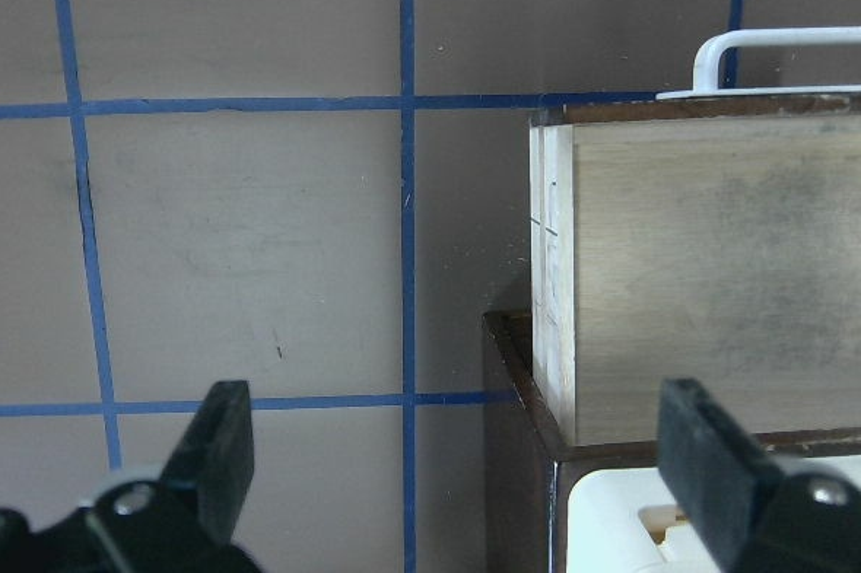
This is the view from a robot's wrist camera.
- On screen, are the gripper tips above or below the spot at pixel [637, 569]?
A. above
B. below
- A
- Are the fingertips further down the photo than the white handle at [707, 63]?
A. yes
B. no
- A
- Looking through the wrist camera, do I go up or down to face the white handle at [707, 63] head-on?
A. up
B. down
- A
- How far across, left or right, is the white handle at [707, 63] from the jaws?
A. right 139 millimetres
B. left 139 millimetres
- A
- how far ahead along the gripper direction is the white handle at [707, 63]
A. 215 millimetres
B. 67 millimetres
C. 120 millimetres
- A
